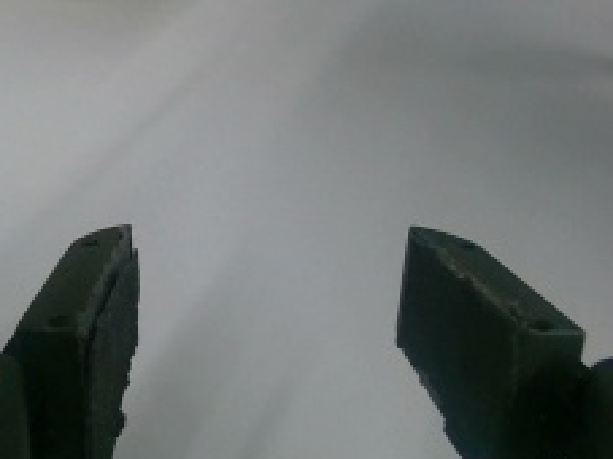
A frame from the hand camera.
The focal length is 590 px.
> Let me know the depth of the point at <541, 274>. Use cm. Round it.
26 cm.
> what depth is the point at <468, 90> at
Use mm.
323 mm.
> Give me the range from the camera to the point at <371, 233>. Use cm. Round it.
24 cm.
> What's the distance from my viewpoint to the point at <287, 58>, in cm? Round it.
30 cm.
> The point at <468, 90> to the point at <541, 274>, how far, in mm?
113 mm.
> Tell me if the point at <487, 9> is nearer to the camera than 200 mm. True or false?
False.
